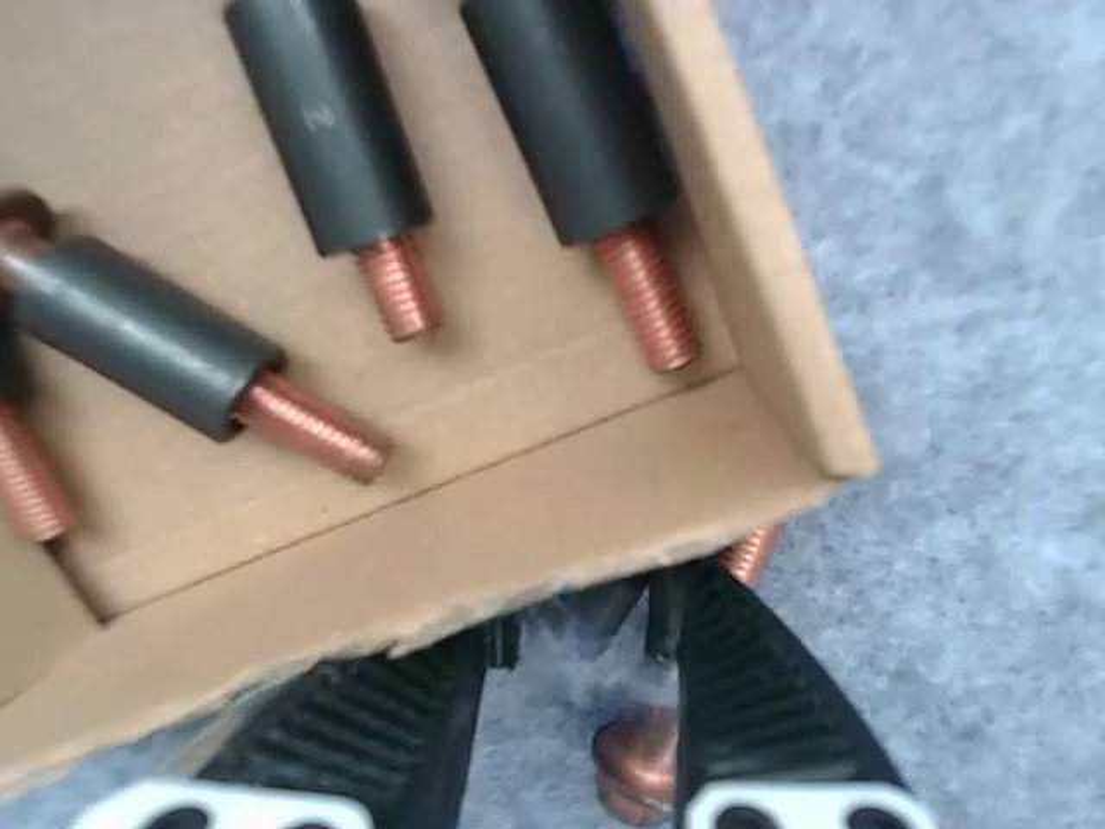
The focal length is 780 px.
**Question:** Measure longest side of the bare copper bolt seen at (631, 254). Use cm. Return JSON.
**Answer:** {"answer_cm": 2.0}

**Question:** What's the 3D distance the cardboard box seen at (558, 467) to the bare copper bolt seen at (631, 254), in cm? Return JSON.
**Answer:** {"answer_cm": 3.1}

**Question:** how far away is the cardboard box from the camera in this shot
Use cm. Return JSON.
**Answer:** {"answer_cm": 11.0}

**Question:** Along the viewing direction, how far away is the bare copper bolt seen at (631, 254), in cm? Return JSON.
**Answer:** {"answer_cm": 10.3}

